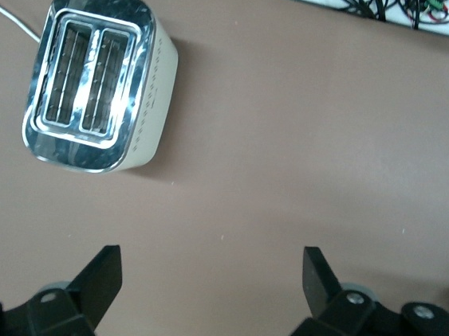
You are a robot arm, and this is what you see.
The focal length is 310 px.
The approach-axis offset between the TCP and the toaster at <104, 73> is 29.8 cm.
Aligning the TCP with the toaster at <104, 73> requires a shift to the left.
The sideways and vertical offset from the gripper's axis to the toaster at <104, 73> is 17.6 cm to the left and 14.6 cm up.
